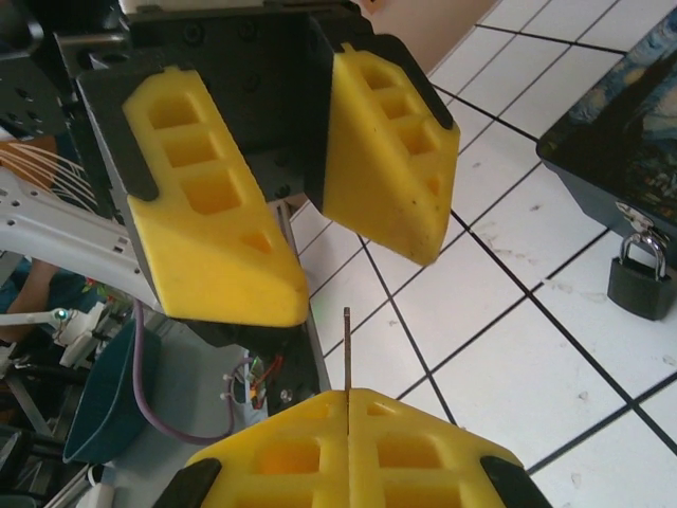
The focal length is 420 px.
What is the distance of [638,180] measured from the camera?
0.702ft

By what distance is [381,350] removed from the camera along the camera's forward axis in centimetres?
38.9

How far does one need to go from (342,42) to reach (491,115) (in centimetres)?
38.1

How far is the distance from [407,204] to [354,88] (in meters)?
0.036

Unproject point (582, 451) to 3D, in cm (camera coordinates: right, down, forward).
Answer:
(13.9, 10.9, 23.5)

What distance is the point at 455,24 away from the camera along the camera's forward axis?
2.033ft

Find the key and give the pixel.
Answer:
[347, 355]

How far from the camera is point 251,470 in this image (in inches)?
2.44

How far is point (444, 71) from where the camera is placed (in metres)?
0.580

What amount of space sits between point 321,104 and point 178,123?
0.051m

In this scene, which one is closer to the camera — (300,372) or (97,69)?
(97,69)

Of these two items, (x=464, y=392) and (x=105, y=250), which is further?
(x=105, y=250)

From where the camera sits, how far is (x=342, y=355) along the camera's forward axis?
0.425 metres

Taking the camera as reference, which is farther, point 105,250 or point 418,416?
point 105,250

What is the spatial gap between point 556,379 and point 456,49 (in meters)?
0.496

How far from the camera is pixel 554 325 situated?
11.18 inches

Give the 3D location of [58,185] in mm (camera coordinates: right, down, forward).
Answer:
(-444, -115, 657)

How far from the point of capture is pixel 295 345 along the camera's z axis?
471mm
